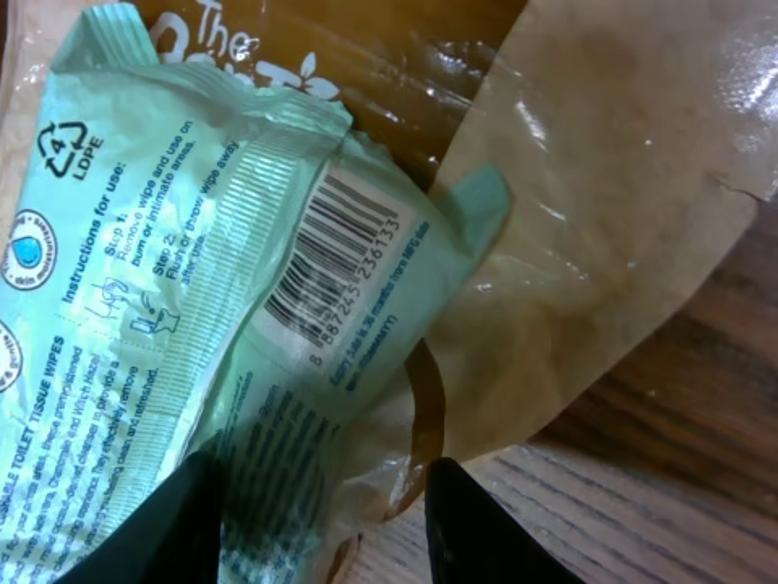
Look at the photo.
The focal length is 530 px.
How far into the scene is the barcode, counting from the camera (mm)?
Answer: 75 millimetres
How far into the scene is the teal plastic-wrapped packet at pixel 237,265, counting from the camera (mm)?
Answer: 76 millimetres
what sideways move puts the gripper in line with the teal plastic-wrapped packet at pixel 237,265 (mm)?
Answer: 14 millimetres left
Distance and direction, both horizontal and vertical, from the gripper's aim to the barcode (mm)?
Answer: 2 millimetres right, then 47 millimetres up
